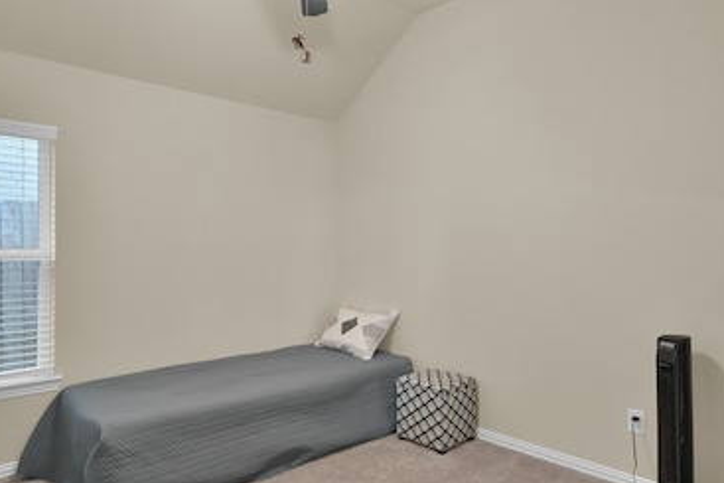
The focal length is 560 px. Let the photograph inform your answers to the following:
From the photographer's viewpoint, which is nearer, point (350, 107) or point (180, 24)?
point (180, 24)

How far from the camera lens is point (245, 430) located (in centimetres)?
290

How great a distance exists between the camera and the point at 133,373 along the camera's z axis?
3.41 meters

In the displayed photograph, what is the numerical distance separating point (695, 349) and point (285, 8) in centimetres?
293

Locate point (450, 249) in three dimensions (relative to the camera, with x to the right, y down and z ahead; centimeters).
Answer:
(57, 5, 364)

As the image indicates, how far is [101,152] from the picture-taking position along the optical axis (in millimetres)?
3323

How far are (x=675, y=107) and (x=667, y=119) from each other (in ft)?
0.20

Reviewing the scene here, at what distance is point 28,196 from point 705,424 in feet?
12.0

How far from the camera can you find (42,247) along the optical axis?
3.12m

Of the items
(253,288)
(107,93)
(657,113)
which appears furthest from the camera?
(253,288)

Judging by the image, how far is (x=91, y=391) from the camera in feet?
9.96

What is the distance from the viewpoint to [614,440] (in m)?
2.90

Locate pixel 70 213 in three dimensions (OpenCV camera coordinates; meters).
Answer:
(-1.69, -0.16, 3.20)

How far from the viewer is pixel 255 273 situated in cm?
406

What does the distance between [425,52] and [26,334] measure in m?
3.00

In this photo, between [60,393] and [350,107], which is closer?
[60,393]

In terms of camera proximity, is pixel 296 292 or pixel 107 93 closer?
pixel 107 93

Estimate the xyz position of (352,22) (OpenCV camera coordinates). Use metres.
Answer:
(-0.07, -1.43, 3.67)

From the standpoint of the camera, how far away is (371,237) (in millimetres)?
4216

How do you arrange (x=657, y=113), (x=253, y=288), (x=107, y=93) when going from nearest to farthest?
1. (x=657, y=113)
2. (x=107, y=93)
3. (x=253, y=288)

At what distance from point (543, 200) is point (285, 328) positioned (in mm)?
2115

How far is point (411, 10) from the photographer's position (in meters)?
3.79

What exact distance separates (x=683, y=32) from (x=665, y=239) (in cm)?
98
